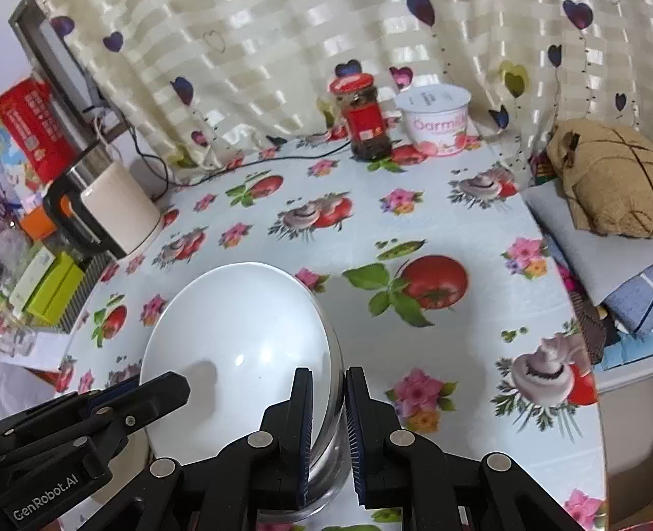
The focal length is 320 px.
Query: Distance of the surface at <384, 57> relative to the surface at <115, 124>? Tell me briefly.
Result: About 633 millimeters.
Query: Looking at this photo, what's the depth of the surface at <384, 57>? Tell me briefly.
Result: About 456 millimeters from the camera.
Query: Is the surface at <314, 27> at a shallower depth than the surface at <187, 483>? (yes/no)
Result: No
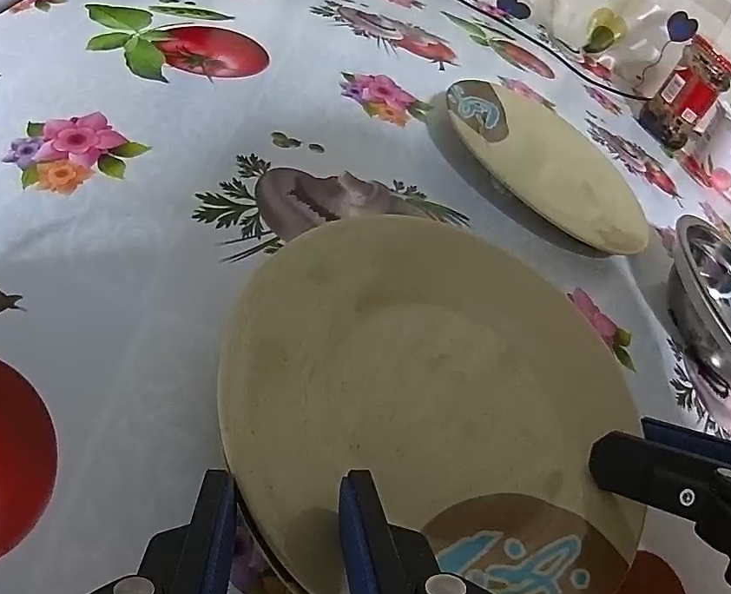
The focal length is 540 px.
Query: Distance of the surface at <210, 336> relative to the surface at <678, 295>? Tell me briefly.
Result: About 261 millimeters.
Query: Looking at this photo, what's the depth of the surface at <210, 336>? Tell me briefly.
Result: About 164 millimeters from the camera.
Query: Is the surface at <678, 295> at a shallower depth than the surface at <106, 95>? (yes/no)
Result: No
